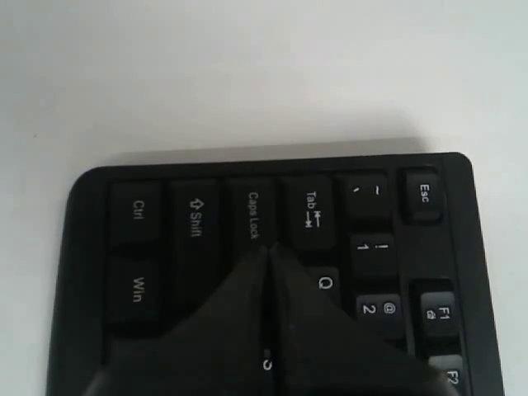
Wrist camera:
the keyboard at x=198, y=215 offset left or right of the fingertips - left by 2.2 cm
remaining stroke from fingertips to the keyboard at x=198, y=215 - 1.9 cm
